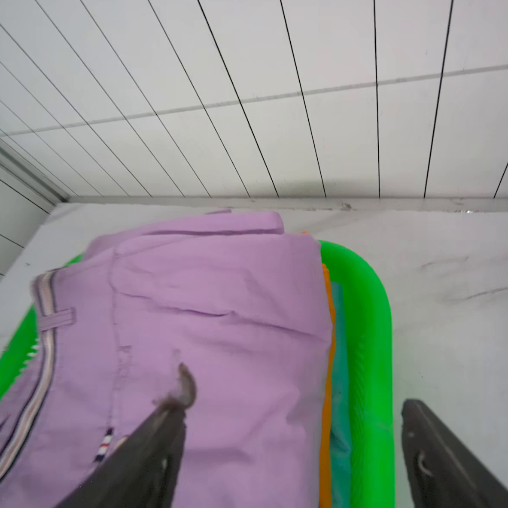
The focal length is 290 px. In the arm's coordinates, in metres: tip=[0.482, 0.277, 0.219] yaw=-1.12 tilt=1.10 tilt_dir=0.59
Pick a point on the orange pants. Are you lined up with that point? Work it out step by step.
Orange pants: pixel (326, 394)
Spot straight below the gripper: (349, 446)
Offset right in the image ≈ -0.009 m
Offset up in the image ≈ 0.027 m
Image right, in the arm's axes = (cos(yaw), sin(yaw)) = (cos(-1.12), sin(-1.12)) = (0.436, -0.900)
Image up, in the arm's axes = (-sin(yaw), cos(yaw)) = (0.900, 0.436)
Move = offset right · image right + offset up · image up = -0.009 · (0.436, -0.900) + 0.027 · (0.900, 0.436) = (0.020, 0.020) m
Target = tip + move = (0.482, 0.277) + (0.020, 0.020) = (0.502, 0.297) m
Length of the move = √(0.020² + 0.020²) = 0.028 m
Lined up (within 0.02 m)? 0.028 ≥ 0.02, so no
